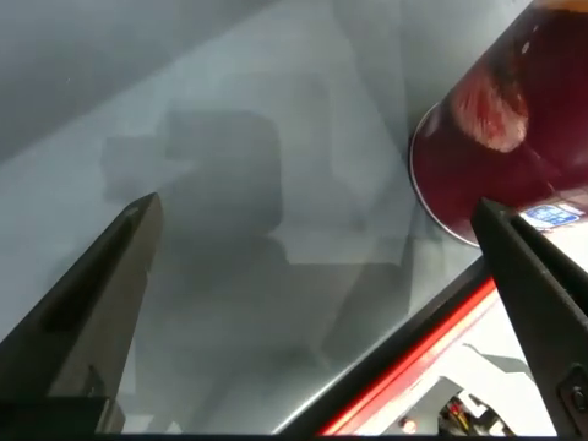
<question>how far away is the spot at <151, 212> from the camera in this shot
a) 2.1 in b) 4.6 in</question>
<answer>b</answer>
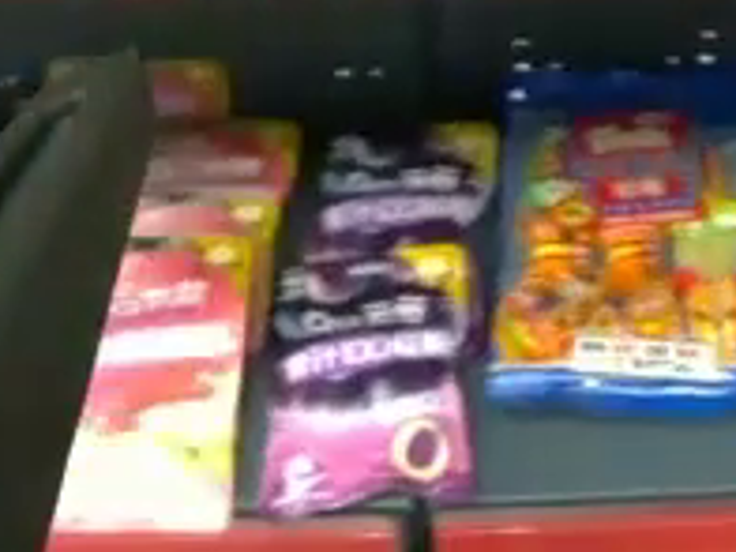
<question>how far away is the spot at <535, 174> from the camera in this shot
a) 13.8 in b) 28.7 in</question>
<answer>b</answer>
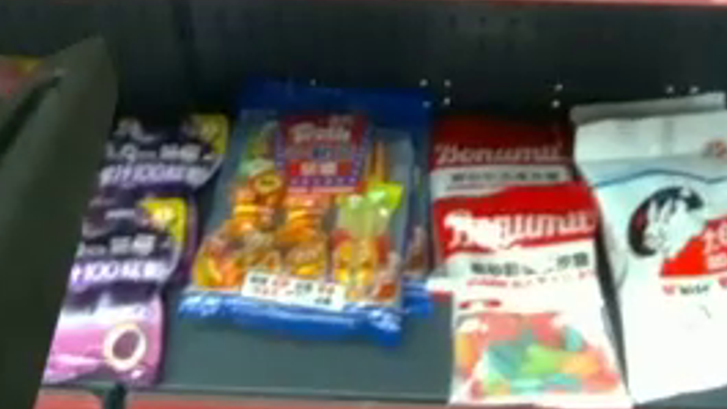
<question>how far away is the spot at <347, 37> from the camera in this shot
a) 44.4 in b) 30.0 in c) 65.7 in</question>
<answer>b</answer>
